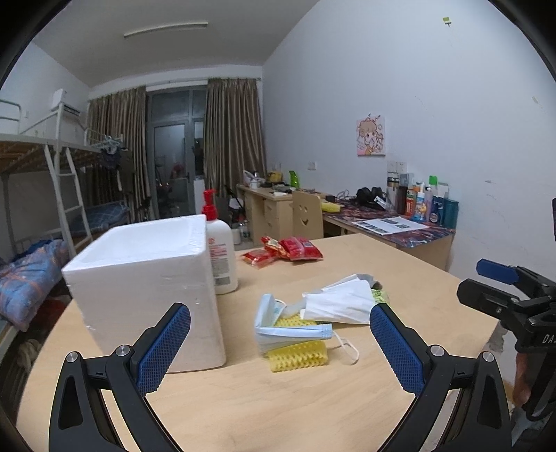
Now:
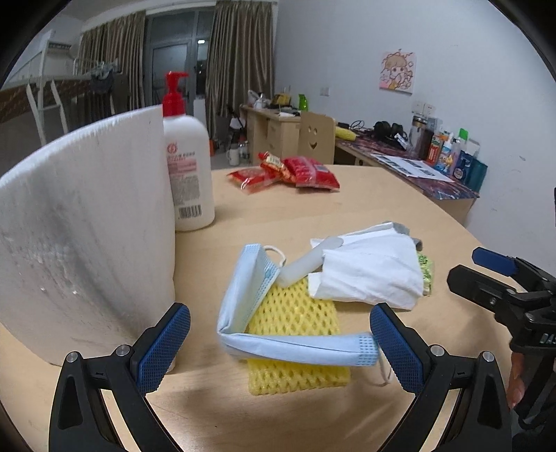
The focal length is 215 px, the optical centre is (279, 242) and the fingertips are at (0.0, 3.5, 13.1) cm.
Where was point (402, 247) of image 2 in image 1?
[359, 286]
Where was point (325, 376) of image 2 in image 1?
[312, 354]
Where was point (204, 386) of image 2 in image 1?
[245, 370]
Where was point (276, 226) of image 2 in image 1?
[279, 287]
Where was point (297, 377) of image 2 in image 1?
[297, 357]
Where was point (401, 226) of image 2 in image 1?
[367, 275]
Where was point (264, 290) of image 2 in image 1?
[275, 317]
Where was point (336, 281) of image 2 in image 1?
[314, 308]
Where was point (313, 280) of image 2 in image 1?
[302, 312]
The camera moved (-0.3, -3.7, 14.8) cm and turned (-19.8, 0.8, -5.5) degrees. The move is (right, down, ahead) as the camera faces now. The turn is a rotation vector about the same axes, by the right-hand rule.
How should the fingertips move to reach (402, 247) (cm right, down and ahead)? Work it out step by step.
Match in image 1: (359, 286)
Lens distortion: too large to triangulate
Estimated depth ≈ 20.2 cm
Right of the camera ≈ 13.1 cm
Down from the camera ≈ 0.5 cm
From the fingertips = (right, down, depth) − fingertips = (13.1, 0.5, 20.2) − (0.0, 3.5, 13.1) = (13.1, -3.0, 7.1) cm
Would closing now pinch that exact spot? no
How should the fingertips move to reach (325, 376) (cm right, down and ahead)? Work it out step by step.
Match in image 1: (312, 354)
Lens distortion: significant, but it mostly cancels in the depth
With the camera's turn undone = (312, 354) rotated by (19.8, -0.8, 5.5) degrees = (299, 273)
Shift in y = 273 − 376 = -103 px
Pixels from centre = 273 − 242 = 31 px
Depth = (focal length × move down − pixels from centre × move ahead) / shift = (215 × (-3.7) − 31 × 14.8) / (-103) = (-795.5 − 458.8) / (-103) = -1254.3 / (-103) = 12.2 cm
Right of the camera ≈ 3.1 cm
Down from the camera ≈ 9.1 cm
From the fingertips = (right, down, depth) − fingertips = (3.1, 9.1, 12.2) − (0.0, 3.5, 13.1) = (3.1, 5.6, -0.9) cm
Would closing now pinch that exact spot? no
